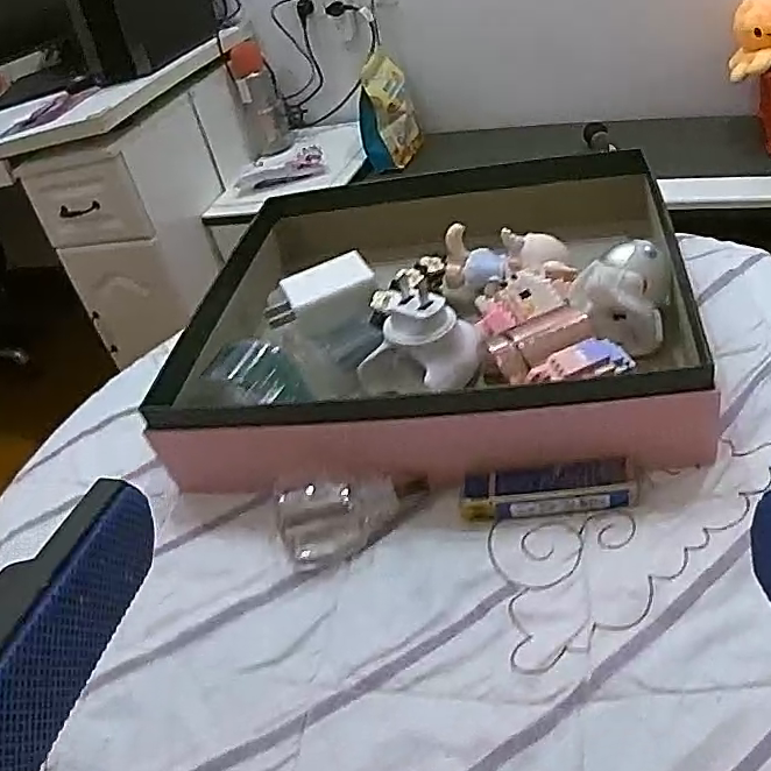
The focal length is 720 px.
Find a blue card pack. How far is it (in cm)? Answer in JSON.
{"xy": [549, 495], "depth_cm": 30.3}
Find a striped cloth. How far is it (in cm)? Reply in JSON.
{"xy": [461, 711], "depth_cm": 23.5}
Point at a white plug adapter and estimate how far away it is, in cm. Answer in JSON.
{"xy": [422, 340], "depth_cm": 35.6}
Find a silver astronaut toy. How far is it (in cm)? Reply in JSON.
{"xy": [627, 290], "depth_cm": 35.9}
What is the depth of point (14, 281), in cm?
221.8
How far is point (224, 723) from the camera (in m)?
0.241
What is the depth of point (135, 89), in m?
1.209
